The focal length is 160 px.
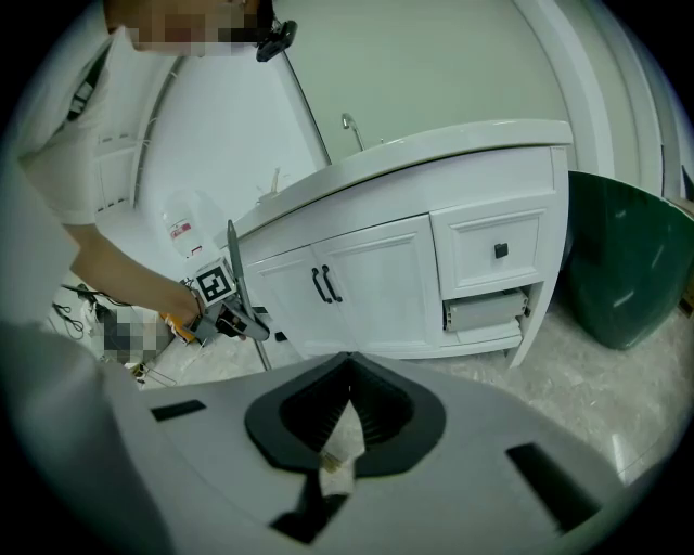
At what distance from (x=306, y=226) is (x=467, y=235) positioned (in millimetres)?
364

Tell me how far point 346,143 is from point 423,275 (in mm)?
829

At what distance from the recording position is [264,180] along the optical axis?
84.7cm

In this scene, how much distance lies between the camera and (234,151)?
78.2 centimetres

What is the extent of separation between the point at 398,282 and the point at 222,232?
1.770 ft

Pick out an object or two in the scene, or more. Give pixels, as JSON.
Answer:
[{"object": "pale scrap", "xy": [342, 439]}]

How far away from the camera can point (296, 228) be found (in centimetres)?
39.8

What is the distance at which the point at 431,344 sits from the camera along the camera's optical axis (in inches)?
19.20

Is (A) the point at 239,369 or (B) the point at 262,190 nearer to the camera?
(B) the point at 262,190

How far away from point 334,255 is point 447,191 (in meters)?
0.289

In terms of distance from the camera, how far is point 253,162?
2.622ft

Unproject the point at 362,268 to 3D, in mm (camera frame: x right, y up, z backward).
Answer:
(32, 16, -411)

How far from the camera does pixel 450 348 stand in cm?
47.7

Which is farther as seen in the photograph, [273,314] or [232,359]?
[232,359]

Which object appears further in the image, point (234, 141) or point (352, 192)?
point (234, 141)

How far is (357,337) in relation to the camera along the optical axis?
1.850 feet

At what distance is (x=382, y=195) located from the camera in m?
0.306

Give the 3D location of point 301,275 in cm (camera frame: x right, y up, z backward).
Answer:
(-14.4, -0.4, -47.9)
